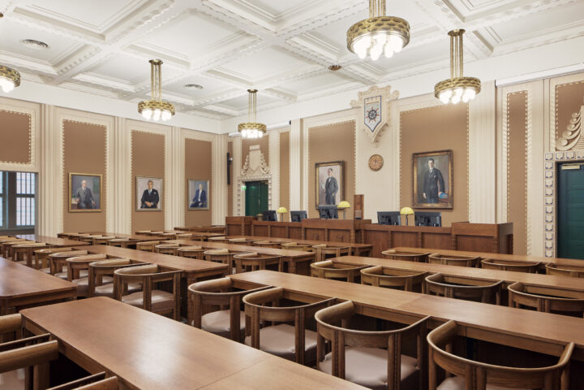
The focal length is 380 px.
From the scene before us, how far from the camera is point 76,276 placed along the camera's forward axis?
4457 millimetres

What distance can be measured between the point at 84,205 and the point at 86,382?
30.6ft

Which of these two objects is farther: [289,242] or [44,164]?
[44,164]

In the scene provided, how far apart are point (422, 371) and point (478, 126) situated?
6638mm

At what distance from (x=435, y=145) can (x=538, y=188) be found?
2.08 m

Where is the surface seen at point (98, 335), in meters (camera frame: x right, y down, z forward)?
(-0.93, 0.68, 1.84)

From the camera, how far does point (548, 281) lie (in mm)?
3014

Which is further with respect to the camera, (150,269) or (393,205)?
(393,205)

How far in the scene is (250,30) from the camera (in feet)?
21.0

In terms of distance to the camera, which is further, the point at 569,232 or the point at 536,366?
the point at 569,232

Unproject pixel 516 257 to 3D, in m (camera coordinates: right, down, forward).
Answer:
(2.64, 0.73, 4.50)

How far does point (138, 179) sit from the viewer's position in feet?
35.2

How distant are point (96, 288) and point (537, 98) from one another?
7.61 metres

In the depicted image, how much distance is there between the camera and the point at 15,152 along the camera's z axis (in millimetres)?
8641

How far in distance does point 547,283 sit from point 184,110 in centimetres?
1048

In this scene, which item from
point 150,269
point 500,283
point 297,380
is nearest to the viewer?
point 297,380

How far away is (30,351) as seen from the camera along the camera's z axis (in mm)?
1634

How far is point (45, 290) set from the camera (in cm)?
266

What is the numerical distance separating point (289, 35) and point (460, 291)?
523 centimetres

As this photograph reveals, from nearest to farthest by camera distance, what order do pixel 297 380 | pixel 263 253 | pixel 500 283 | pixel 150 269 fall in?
pixel 297 380 → pixel 500 283 → pixel 150 269 → pixel 263 253

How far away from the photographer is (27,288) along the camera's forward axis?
273 centimetres

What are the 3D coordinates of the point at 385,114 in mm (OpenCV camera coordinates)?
(2156, -1839, 8812)

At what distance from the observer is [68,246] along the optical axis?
5285 mm
